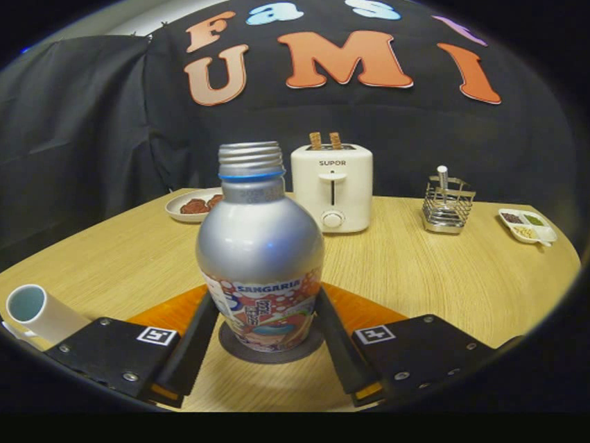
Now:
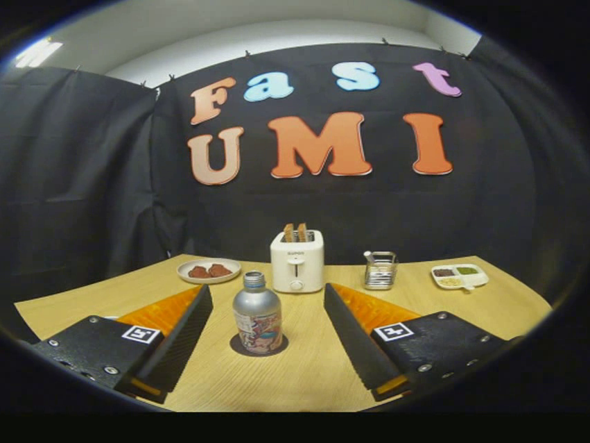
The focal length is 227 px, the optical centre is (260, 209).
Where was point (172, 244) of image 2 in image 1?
[174, 180]
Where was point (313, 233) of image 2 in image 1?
[350, 146]
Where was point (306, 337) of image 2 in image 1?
hidden
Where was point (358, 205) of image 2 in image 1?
[399, 123]
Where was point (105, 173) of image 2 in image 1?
[93, 113]
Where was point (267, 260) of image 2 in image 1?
[288, 192]
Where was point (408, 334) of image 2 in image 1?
on the gripper
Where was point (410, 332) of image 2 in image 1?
on the gripper
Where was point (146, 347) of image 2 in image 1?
on the gripper
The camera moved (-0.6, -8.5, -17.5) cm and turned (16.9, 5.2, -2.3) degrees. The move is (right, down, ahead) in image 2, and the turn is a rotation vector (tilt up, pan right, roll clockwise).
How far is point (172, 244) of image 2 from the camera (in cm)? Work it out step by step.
In image 1: (174, 180)
Lens distortion: too large to triangulate
Depth by eye ≈ 107.7 cm
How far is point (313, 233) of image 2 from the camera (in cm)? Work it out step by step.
In image 1: (350, 146)
Lens distortion: too large to triangulate
Depth by eye ≈ 69.4 cm
